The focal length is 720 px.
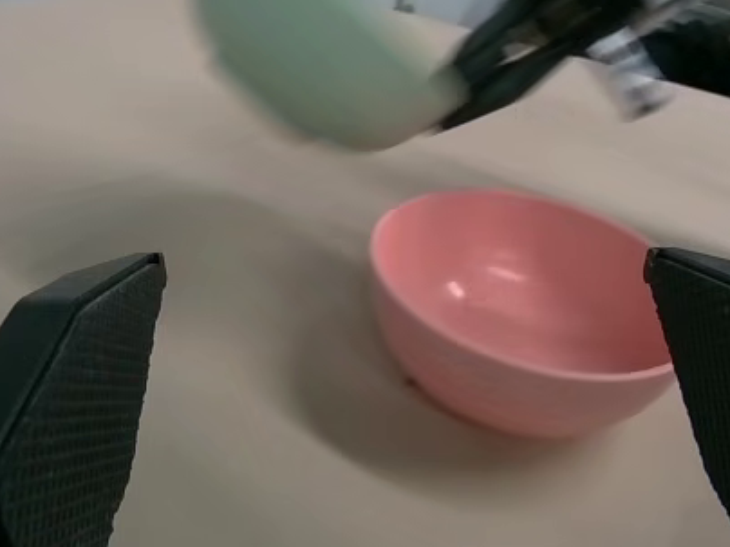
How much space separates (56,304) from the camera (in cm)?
7.4

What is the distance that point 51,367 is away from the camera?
2.58 inches

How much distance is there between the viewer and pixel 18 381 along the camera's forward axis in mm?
63

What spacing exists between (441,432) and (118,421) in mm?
210

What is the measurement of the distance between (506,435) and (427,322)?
0.06m

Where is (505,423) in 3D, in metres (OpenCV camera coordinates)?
(0.051, 0.054, 0.267)

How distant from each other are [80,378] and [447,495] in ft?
0.67

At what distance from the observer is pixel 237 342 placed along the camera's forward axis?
1.006 ft

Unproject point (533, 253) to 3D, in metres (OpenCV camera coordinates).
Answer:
(0.082, -0.010, 0.350)

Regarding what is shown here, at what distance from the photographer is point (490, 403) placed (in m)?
0.26

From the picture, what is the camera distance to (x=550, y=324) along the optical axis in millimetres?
334

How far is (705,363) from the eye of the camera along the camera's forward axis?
0.09 metres

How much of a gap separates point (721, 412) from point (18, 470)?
0.08 metres

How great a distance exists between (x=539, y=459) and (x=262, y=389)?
0.11 meters

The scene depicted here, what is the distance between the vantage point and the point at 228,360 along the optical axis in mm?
298

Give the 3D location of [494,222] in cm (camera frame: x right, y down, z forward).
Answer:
(6.3, -2.5, 35.3)

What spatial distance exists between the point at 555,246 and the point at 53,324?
30.2cm

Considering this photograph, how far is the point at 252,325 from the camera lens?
0.32 meters
